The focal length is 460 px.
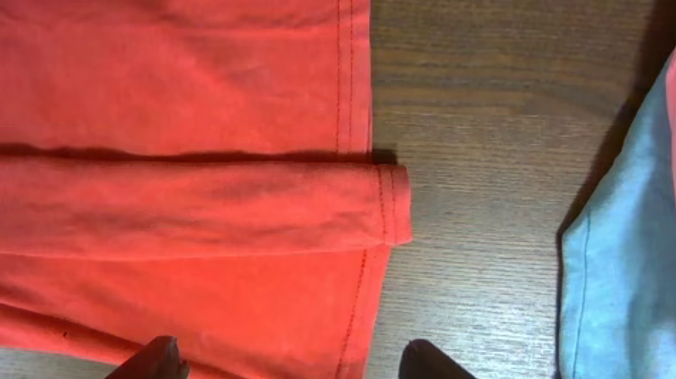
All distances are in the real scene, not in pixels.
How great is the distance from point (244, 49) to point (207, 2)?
0.03 meters

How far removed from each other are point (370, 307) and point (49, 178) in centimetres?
19.2

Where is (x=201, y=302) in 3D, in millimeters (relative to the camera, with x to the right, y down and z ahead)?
(-78, 65, 258)

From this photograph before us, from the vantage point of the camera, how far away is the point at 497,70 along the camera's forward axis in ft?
0.78

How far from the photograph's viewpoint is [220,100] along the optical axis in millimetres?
235

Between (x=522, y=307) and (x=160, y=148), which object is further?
(x=522, y=307)

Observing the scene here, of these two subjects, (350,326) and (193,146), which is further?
(350,326)

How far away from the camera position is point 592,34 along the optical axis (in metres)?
0.23

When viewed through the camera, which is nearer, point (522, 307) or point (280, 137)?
point (280, 137)

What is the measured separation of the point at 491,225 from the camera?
0.833 feet

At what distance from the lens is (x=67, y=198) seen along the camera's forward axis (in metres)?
0.24

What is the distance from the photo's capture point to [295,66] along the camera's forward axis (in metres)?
0.23

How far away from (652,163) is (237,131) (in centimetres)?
20.3

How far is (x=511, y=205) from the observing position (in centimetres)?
25.2

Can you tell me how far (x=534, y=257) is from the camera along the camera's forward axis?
0.848ft

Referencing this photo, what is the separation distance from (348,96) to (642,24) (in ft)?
0.47

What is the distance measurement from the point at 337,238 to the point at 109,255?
13.0cm

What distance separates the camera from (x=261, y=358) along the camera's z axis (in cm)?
26.7

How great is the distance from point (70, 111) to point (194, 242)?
0.317ft

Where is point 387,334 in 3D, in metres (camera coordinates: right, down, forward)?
(0.027, 0.082, 0.266)

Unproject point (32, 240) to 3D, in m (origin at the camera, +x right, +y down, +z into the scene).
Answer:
(-0.175, 0.029, 0.247)
